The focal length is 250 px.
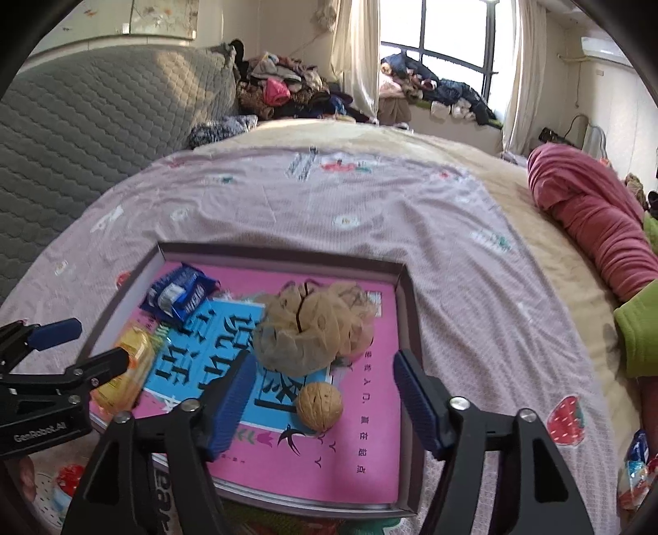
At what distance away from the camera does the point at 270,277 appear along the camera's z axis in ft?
0.877

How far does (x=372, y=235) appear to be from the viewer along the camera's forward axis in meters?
0.315

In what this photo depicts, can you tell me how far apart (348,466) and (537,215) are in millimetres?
725

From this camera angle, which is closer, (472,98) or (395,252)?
(395,252)

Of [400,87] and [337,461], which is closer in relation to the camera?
[337,461]

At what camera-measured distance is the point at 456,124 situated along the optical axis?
188.5cm

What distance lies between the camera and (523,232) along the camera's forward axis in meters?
0.396

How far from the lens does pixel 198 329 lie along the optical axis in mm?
216

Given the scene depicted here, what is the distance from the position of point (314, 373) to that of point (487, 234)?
353 mm

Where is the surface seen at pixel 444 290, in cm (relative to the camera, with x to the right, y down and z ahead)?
(13.1, 0.3, 26.1)

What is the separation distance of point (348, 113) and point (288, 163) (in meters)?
1.531

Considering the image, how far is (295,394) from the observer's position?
18.1 centimetres

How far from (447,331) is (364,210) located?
0.717 feet

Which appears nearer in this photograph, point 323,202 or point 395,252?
point 395,252

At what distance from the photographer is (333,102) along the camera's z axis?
4.486 ft

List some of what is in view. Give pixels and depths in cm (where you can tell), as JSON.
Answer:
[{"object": "mesh bag", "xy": [313, 325]}, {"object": "shallow tray", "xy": [405, 296], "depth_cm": 23.5}, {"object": "pink book", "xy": [362, 432], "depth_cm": 15.9}, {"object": "walnut", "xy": [320, 406], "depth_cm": 15.0}]

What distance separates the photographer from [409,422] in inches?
6.18

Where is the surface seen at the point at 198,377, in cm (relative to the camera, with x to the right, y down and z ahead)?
(-10.8, 7.4, 18.2)
